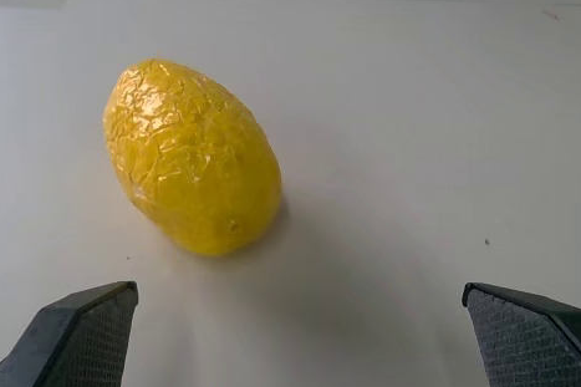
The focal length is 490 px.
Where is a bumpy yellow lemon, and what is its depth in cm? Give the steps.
Location: (190, 153)
Opposite edges: (141, 209), (239, 102)
Size in the image = √((239 - 141)² + (209 - 102)²) = 145 px
Physical size ≈ 4.5 cm
Distance = focal length · physical size / size in the image = 490 · 4.5 / 145 = 15.2 cm
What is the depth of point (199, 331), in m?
0.14
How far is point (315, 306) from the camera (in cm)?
14.1
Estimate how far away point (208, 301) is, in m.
0.14
